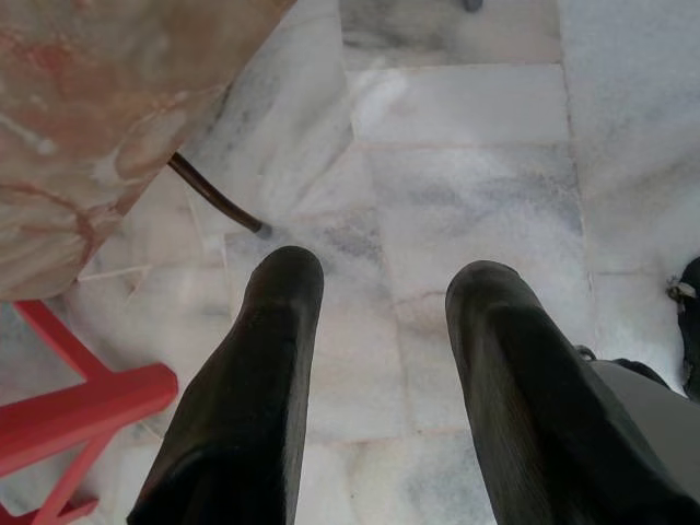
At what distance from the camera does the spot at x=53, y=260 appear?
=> Close to 0.495m.
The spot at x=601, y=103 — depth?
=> It's 0.604m away.
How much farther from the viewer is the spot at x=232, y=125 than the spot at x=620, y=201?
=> That's about 0.136m.
